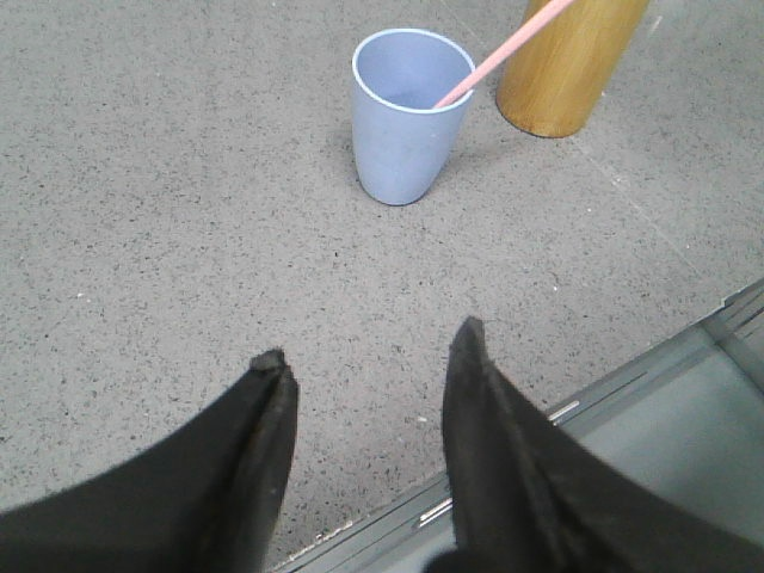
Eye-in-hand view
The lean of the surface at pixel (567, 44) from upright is 3°.
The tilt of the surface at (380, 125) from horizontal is 83°.
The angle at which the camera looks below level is 58°.
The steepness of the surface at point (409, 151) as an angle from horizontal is 82°.
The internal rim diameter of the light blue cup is 0.073 m.
